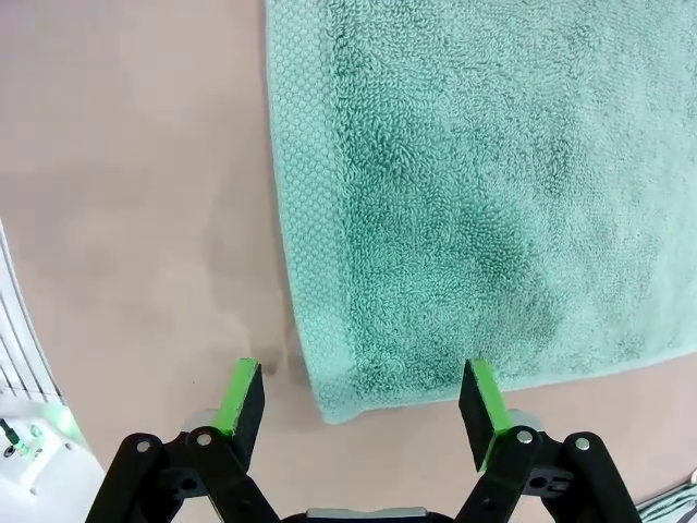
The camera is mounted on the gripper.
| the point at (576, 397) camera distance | 17.1 centimetres |
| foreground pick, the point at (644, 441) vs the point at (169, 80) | the point at (169, 80) |
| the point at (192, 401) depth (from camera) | 15.9 centimetres |
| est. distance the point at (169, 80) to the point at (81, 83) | 3.6 centimetres |
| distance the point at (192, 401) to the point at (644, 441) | 28.3 centimetres |
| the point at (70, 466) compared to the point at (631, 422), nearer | the point at (631, 422) |
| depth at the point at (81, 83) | 10.3 centimetres |
